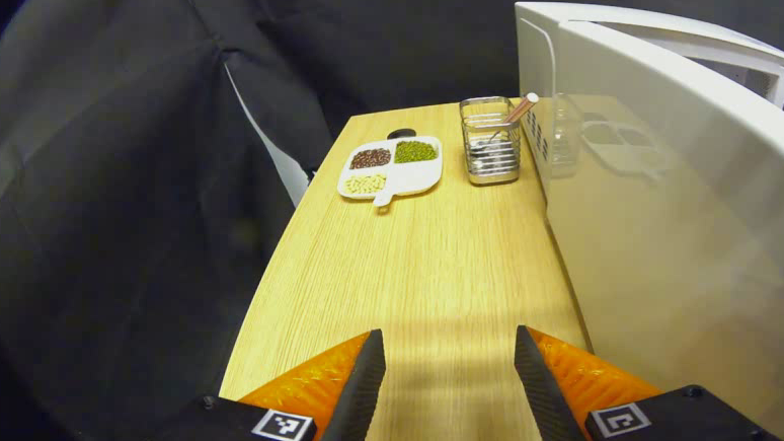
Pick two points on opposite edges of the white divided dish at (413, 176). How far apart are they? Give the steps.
Actual size ≈ 15.9 cm
Opposite edges: (339, 178), (441, 165)
Size in pixels = √((441 - 339)² + (178 - 165)²) = 103 px
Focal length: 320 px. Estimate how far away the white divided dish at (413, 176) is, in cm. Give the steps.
Depth = focal length × actual size / size in pixels = 320 × 15.9 / 103 = 49.4 cm
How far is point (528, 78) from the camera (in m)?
0.387
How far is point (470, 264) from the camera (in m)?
0.336
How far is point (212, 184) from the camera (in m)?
0.639
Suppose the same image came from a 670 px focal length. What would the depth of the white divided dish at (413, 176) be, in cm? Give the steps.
Depth = focal length × actual size / size in pixels = 670 × 15.9 / 103 = 103.4 cm
